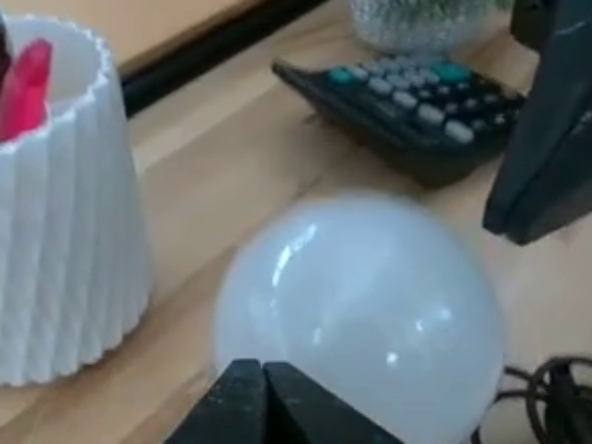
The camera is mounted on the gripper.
**Question:** Please report the distance between the lens and the bulb at pixel (359, 320).
**Answer:** 129 mm.

**Question:** What's the as-the-crow-flies distance from the bulb at pixel (359, 320) to pixel (116, 363)?
**Answer:** 186 mm.

**Question:** depth of pixel (116, 363)
**Answer:** 284 mm.

**Question:** From this vantage point, how far off is pixel (249, 434)?
**Answer:** 75 mm.

